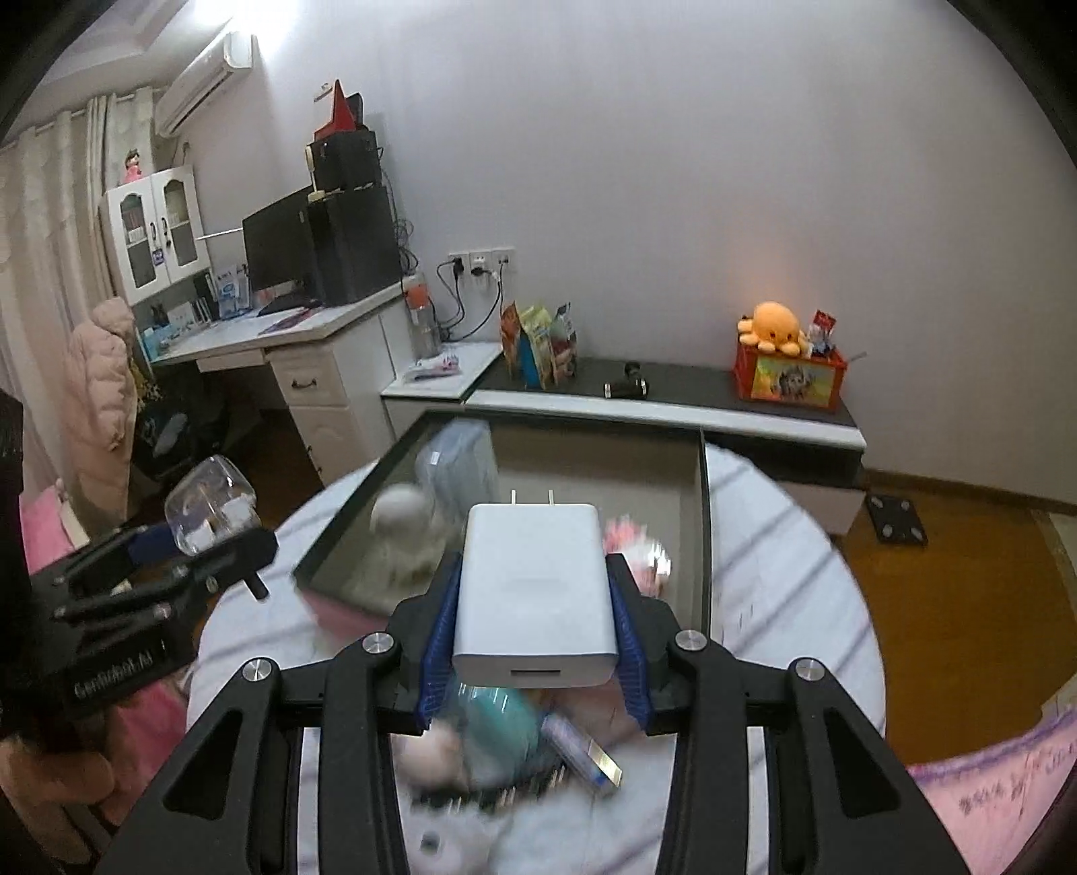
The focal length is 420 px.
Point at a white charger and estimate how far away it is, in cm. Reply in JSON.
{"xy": [532, 609], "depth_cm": 9.5}
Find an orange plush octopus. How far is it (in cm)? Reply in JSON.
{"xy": [772, 329], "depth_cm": 93.4}
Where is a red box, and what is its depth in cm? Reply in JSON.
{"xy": [779, 377], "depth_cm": 99.0}
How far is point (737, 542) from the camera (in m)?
0.304
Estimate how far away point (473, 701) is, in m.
0.187
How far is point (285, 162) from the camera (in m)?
1.193
